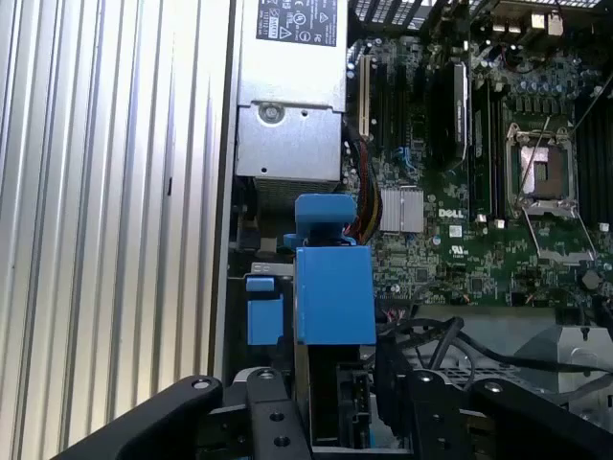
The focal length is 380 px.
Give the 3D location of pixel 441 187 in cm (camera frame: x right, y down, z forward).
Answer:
(14.0, -4.9, 39.1)

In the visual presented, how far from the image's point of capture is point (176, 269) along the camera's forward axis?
0.368 meters

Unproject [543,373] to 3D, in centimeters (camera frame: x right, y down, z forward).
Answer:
(19.8, 11.5, 31.2)

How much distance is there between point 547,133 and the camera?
1.328 feet

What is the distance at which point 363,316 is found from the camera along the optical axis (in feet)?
0.350

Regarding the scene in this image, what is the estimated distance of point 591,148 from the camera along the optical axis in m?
0.409

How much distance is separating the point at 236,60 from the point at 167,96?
18.9 cm

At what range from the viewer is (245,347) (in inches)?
9.22

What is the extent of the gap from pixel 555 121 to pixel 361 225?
0.271 m

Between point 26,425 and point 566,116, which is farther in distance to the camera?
point 566,116

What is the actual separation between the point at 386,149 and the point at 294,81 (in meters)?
0.178

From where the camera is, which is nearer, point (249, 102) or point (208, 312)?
point (249, 102)

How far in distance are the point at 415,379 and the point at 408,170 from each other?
0.314 metres

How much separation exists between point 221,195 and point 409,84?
274mm

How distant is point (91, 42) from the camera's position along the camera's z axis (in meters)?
0.381

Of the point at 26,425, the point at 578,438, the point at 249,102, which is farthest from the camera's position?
the point at 26,425

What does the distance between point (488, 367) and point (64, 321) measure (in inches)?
15.94

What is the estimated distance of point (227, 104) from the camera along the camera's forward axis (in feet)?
0.745

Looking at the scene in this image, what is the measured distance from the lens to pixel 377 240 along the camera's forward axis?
0.379 m

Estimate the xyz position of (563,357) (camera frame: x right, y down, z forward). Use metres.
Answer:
(0.207, 0.099, 0.302)

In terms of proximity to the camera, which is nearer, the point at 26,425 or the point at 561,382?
the point at 561,382

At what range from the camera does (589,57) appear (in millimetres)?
421

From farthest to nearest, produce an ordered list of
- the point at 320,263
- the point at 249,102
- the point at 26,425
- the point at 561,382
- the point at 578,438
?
the point at 26,425 → the point at 561,382 → the point at 249,102 → the point at 320,263 → the point at 578,438
